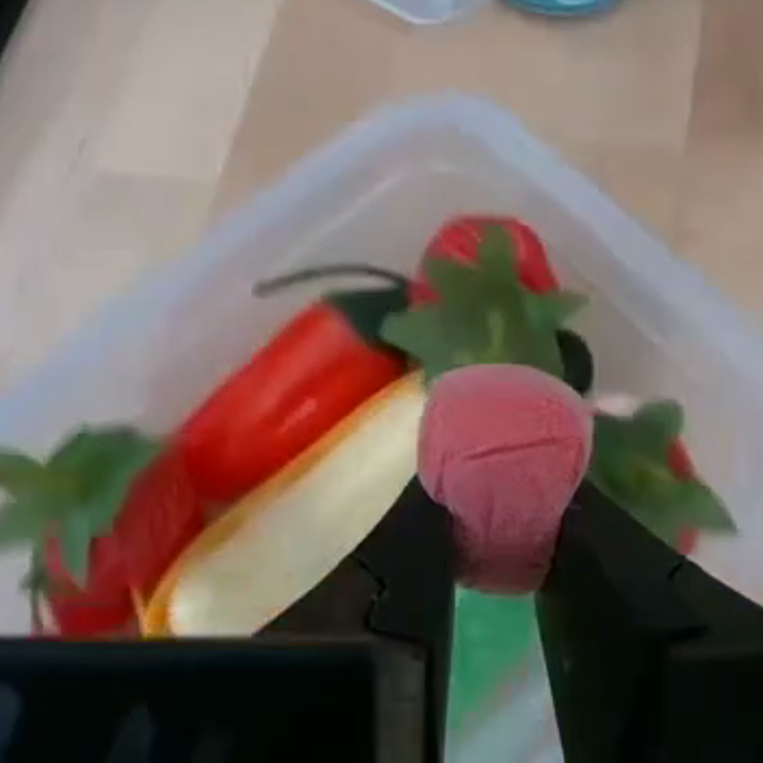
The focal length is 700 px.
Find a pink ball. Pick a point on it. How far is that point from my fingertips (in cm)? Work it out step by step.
Where the fingertips would meet: pixel (496, 503), depth ≈ 11.0 cm
Pink ball: pixel (508, 419), depth ≈ 9.0 cm
Ahead = object depth - fingertip depth = 9.0 - 11.0 = -2.0 cm
Right of the fingertips ≈ 0.0 cm
Down from the fingertips ≈ -1.4 cm
Distance = √(ahead² + right² + down²) = √((-2.0)² + 0.0² + (-1.4)²) = 2.4 cm
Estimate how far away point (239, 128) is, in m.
0.226
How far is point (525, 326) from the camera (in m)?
0.129
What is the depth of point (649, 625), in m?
0.061
